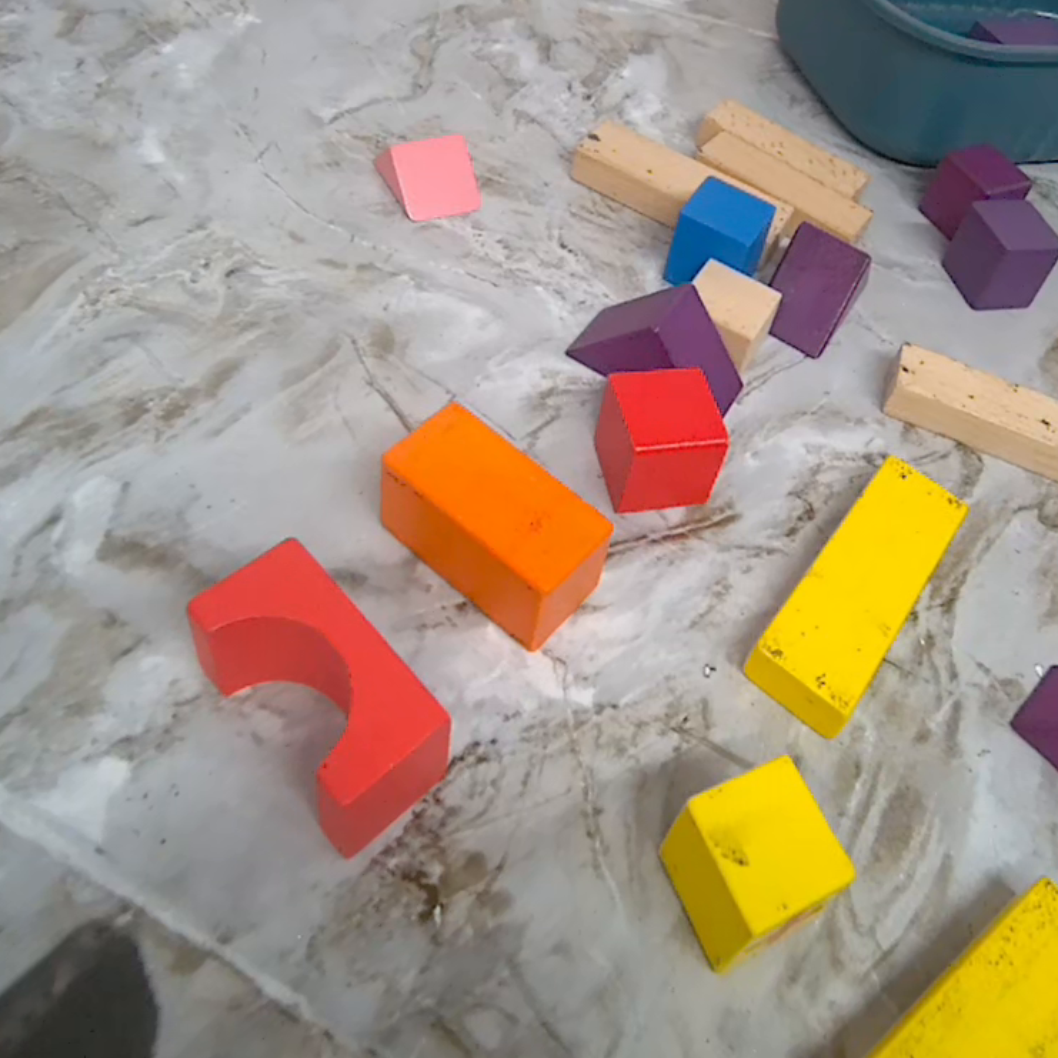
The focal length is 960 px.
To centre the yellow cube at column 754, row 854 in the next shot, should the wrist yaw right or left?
right
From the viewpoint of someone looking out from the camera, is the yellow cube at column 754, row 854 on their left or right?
right
